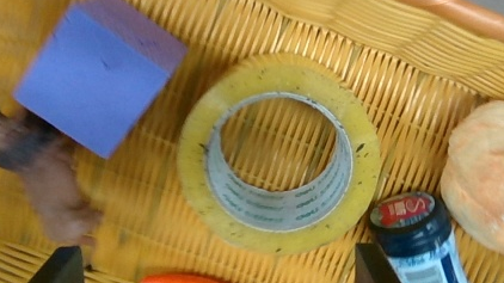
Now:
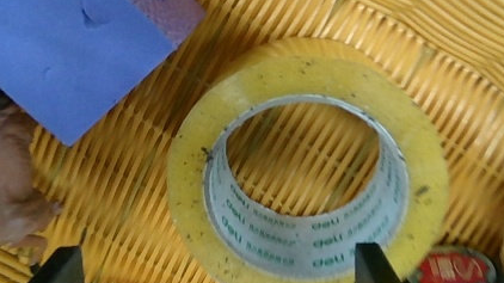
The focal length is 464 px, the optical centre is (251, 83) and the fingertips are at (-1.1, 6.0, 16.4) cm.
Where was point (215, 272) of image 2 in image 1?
[224, 236]
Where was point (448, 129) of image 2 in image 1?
[384, 103]
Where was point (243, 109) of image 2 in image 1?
[223, 111]
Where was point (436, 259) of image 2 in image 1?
[393, 204]
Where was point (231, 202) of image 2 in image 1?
[230, 185]
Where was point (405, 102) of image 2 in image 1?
[335, 86]
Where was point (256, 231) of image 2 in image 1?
[252, 203]
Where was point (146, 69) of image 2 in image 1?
[150, 96]
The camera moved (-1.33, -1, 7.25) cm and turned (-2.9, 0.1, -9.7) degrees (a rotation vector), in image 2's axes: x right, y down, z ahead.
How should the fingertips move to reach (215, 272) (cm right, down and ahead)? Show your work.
Match in image 1: (224, 236)
Lens distortion: small
Corrected for the turn = (224, 236) rotated by (2.9, -0.1, 9.7) degrees = (201, 204)
Parallax in y = 204 - 272 = -68 px
Pixels from centre = 204 - 83 = 121 px
Depth = (focal length * move down - pixels from centre * move ahead) / parallax = (464 * (-1) - 121 * 7.25) / (-68) = (-464 - 877.25) / (-68) = -1341.25 / (-68) = 19.7 cm
Right of the camera = (x - centre x) * depth / focal length = (215 - 251) * 19.7 / 464 = -1.5 cm
Down from the camera = (y - centre y) * depth / focal length = (272 - 83) * 19.7 / 464 = 8.0 cm
From the fingertips = (right, down, depth) - fingertips = (-1.5, 8.0, 19.7) - (-1.1, 6.0, 16.4) = (-0.4, 2.0, 3.3) cm
Between the fingers? no
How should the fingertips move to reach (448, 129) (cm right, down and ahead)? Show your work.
Match in image 1: (384, 103)
Lens distortion: small
Corrected for the turn = (384, 103) rotated by (2.9, -0.1, 9.7) degrees = (380, 102)
Parallax in x = 380 - 448 = -68 px
Pixels from centre = 380 - 251 = 129 px
Depth = (focal length * move right - pixels from centre * move ahead) / parallax = (464 * (-1.33) - 129 * 7.25) / (-68) = (-617.12 - 935.25) / (-68) = -1552.37 / (-68) = 22.8 cm
Right of the camera = (x - centre x) * depth / focal length = (448 - 251) * 22.8 / 464 = 9.7 cm
Down from the camera = (y - centre y) * depth / focal length = (129 - 83) * 22.8 / 464 = 2.3 cm
From the fingertips = (right, down, depth) - fingertips = (9.7, 2.3, 22.8) - (-1.1, 6.0, 16.4) = (10.8, -3.7, 6.4) cm
Between the fingers? no
